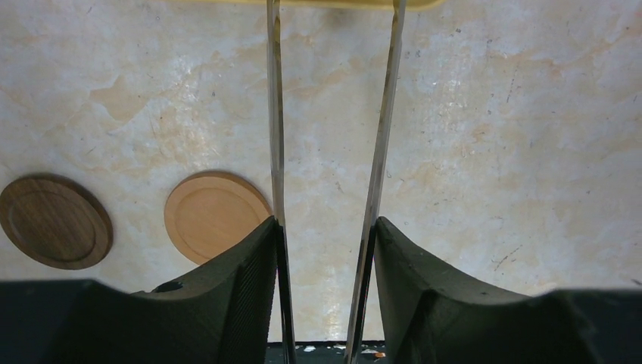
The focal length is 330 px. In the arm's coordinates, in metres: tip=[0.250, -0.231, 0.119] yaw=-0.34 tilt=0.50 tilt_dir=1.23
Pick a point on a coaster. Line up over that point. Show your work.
Coaster: pixel (217, 208)
Where the gripper would land: (326, 156)
Offset right in the picture ≈ -0.087 m
Offset up in the picture ≈ -0.042 m
Picture right, in the arm's axes = (cos(yaw), sin(yaw)) = (cos(-0.34), sin(-0.34)) = (0.943, -0.333)
Picture up, in the arm's axes = (-sin(yaw), cos(yaw)) = (0.333, 0.943)
Move = offset right × picture right + offset up × picture up = -0.087 × (0.943, -0.333) + (-0.042) × (0.333, 0.943) = (-0.096, -0.011) m
Goal = tip + move = (0.250, -0.231) + (-0.096, -0.011) = (0.154, -0.242) m
Length of the move = √((-0.096)² + (-0.011)²) = 0.097 m
Already lined up (within 0.02 m)? 0.097 ≥ 0.02, so no
